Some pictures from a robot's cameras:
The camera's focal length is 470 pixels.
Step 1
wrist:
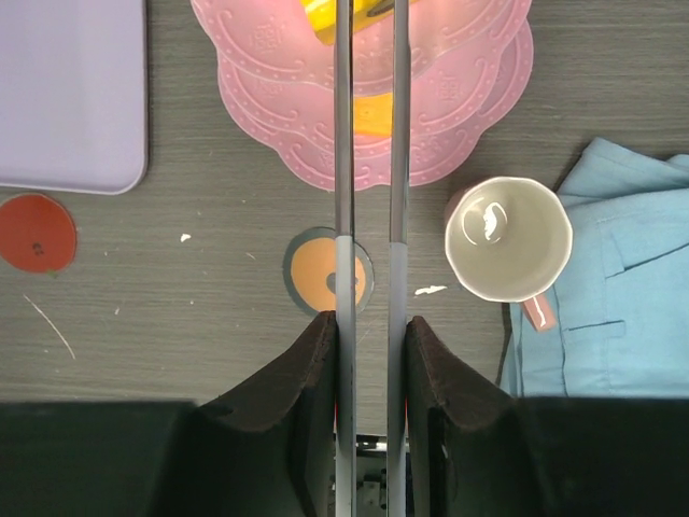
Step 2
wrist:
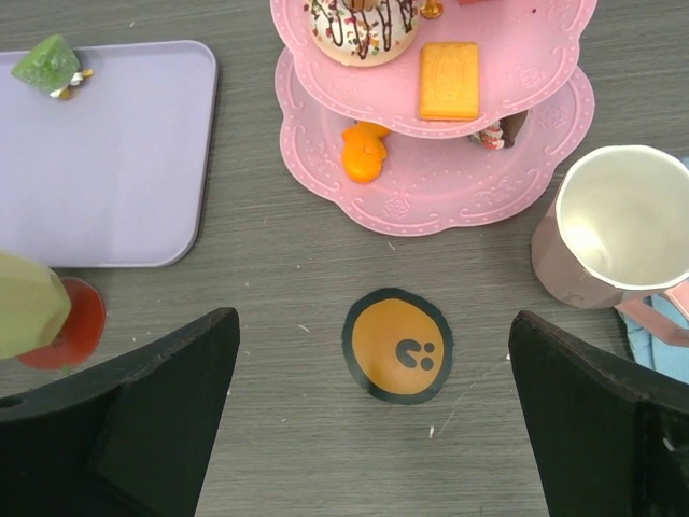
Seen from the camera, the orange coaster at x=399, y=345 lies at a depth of 352 millimeters.
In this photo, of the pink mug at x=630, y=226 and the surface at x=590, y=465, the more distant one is the pink mug at x=630, y=226.
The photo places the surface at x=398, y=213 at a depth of 369 millimeters.
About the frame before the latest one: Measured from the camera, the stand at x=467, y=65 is 282 millimeters away.
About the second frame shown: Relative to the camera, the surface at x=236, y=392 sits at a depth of 368 millimeters.
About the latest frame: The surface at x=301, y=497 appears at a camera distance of 339 millimeters.
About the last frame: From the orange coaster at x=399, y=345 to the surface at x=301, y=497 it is 131 millimeters.
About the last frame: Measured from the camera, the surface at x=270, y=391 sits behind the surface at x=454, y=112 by 97 millimeters.
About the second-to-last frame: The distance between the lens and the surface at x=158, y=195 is 446 millimeters.
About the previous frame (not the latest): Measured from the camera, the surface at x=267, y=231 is 436 millimeters away.
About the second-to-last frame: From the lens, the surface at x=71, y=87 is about 436 millimeters away.
